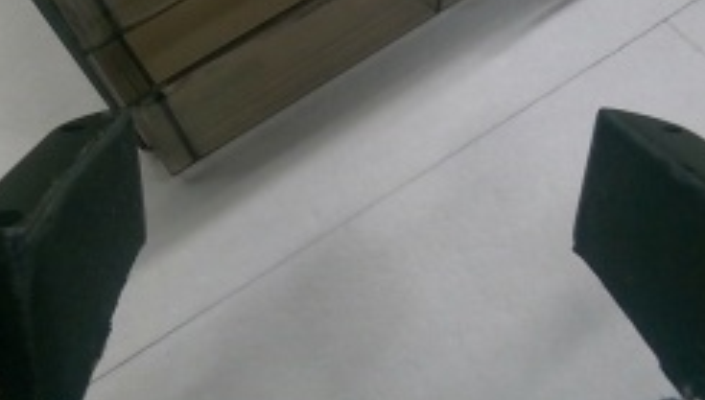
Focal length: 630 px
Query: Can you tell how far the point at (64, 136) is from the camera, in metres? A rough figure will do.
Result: 0.09 m
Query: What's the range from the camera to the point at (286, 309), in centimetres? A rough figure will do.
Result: 14 cm
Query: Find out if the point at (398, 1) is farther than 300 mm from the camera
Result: no
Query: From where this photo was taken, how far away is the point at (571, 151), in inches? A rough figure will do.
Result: 6 in
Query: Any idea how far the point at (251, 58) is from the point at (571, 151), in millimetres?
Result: 77 mm
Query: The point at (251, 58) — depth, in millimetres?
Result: 143 mm
